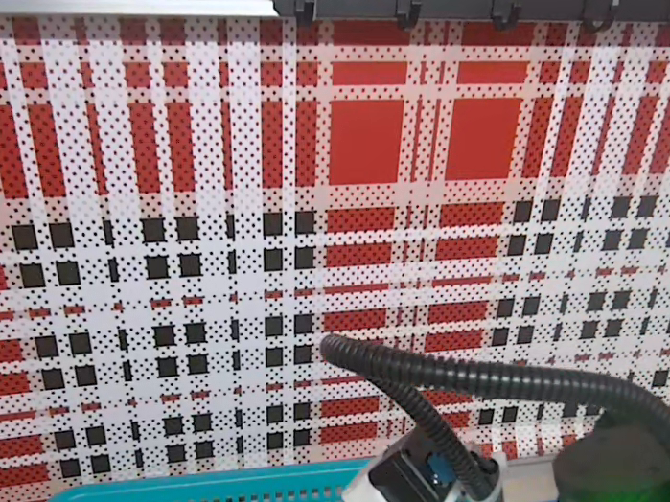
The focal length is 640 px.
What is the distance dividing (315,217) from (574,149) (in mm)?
261

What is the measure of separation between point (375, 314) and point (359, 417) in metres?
0.120

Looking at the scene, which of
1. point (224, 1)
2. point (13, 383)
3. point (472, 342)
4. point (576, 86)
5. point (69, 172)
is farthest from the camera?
point (472, 342)

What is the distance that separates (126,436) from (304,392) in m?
0.194

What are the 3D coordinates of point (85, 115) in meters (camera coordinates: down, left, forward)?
(-0.099, 0.204, 0.546)

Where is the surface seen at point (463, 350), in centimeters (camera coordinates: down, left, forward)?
(10.7, -14.2, 71.8)

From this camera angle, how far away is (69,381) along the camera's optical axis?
616 millimetres

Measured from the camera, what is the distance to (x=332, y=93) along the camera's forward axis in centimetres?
59.1

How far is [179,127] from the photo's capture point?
0.569 metres

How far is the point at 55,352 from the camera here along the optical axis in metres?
0.604

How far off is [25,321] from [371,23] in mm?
393

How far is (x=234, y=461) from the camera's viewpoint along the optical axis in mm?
693

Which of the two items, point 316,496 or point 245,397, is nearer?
point 316,496

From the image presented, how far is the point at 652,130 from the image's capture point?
0.678m

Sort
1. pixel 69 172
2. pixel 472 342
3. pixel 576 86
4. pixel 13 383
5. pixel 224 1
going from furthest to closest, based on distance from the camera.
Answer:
pixel 472 342 → pixel 576 86 → pixel 13 383 → pixel 69 172 → pixel 224 1

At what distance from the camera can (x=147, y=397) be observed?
642mm

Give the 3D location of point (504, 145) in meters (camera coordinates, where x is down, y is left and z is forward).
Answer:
(-0.088, -0.160, 0.647)

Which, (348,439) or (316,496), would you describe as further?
(348,439)

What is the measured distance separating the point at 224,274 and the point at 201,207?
65mm

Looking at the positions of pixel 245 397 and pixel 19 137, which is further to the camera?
pixel 245 397

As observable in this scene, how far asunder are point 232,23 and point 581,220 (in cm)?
39.3

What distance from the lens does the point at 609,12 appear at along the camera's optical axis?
0.577m

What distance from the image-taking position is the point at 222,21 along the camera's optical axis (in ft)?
1.799
